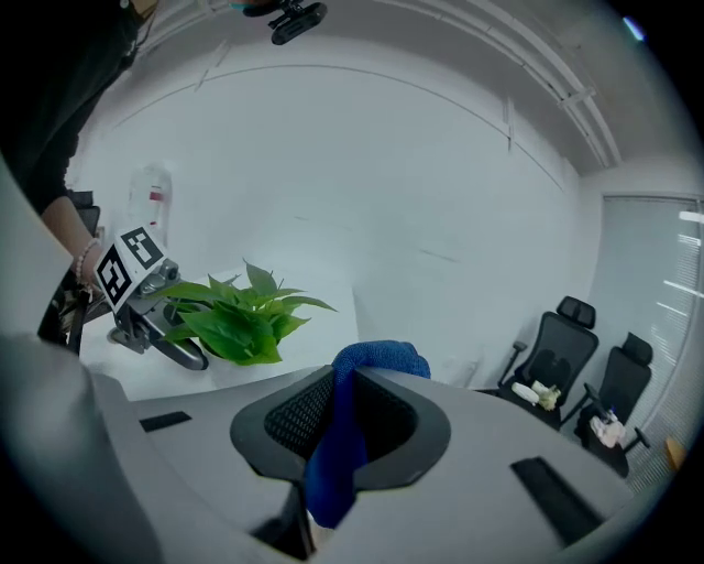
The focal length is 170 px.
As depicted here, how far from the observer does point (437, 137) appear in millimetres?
706

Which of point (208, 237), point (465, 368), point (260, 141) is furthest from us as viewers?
point (465, 368)

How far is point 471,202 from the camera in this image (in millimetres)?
801

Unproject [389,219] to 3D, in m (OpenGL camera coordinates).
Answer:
(0.212, 0.339, -0.842)

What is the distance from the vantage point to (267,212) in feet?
2.720

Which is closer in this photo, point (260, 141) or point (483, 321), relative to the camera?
point (260, 141)

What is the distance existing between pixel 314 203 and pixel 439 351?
4.077 ft

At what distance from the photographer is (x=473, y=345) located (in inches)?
40.74

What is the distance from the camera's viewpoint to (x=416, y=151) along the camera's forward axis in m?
0.737

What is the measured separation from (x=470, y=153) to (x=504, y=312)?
110.5 centimetres

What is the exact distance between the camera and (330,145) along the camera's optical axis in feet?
2.409

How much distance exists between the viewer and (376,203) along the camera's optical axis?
0.819 metres

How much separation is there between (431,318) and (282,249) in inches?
39.16

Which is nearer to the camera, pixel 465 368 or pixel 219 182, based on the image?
pixel 219 182

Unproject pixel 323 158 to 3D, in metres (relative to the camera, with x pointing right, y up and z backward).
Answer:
(-0.137, 0.660, -0.753)

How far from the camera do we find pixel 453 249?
0.875m

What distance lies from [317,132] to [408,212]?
66.2 centimetres

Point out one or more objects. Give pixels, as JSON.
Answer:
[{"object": "plant", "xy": [237, 314]}]
